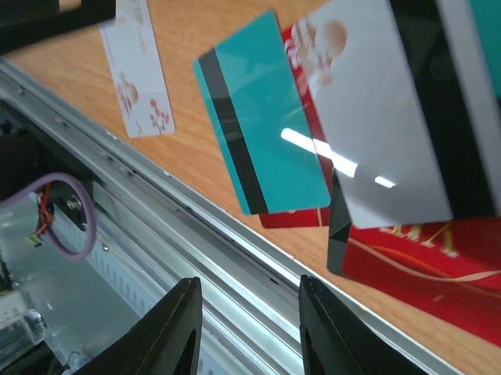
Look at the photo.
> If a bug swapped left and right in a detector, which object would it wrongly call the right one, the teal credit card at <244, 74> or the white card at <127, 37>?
the white card
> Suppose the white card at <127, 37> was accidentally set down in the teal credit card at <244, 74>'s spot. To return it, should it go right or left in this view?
left
